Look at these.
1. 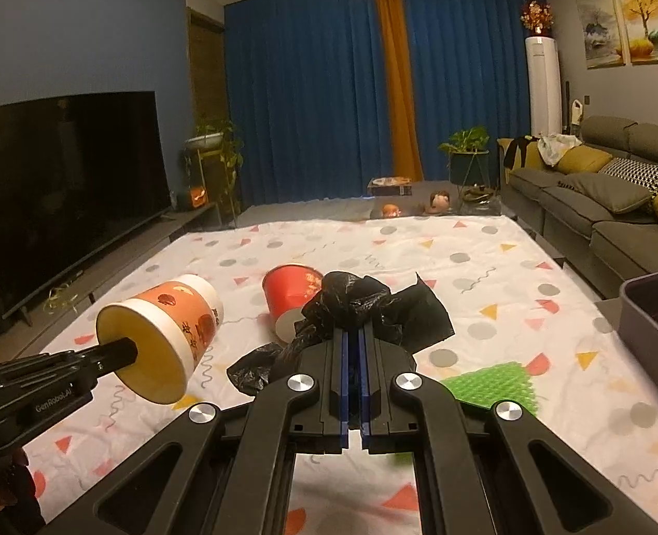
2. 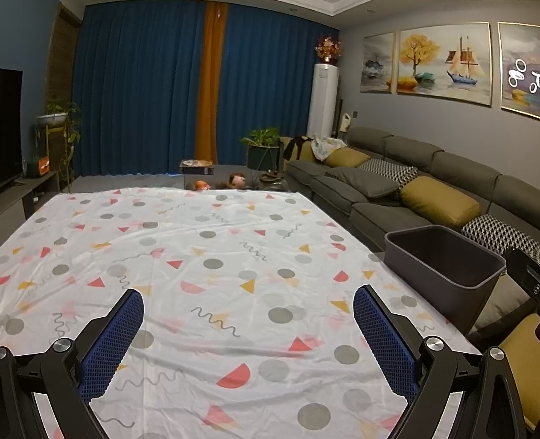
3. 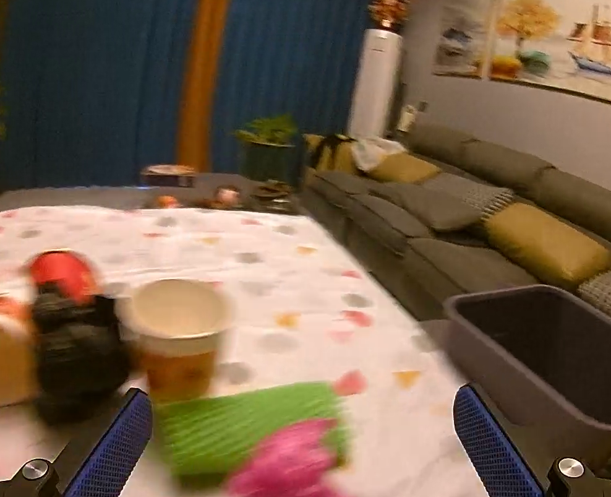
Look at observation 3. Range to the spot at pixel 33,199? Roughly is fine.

2.49 meters.

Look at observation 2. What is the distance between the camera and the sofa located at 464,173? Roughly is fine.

1.60 meters.

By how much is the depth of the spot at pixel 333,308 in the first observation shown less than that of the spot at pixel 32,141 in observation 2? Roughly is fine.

1.40 meters.

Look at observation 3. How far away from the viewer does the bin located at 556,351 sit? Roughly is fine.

0.43 meters.

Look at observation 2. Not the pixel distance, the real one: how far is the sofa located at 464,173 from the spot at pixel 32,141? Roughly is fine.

3.67 meters.

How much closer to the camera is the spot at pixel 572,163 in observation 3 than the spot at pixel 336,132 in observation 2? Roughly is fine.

1.78 meters.

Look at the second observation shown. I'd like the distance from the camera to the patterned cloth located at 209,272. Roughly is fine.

0.40 meters.

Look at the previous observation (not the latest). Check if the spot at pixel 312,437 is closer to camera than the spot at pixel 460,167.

Yes.

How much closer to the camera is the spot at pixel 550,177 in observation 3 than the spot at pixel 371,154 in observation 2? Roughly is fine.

0.91 meters.

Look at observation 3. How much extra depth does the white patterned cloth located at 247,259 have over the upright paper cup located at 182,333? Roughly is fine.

0.28 meters.

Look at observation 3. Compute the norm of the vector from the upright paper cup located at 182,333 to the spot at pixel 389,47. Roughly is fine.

3.51 meters.

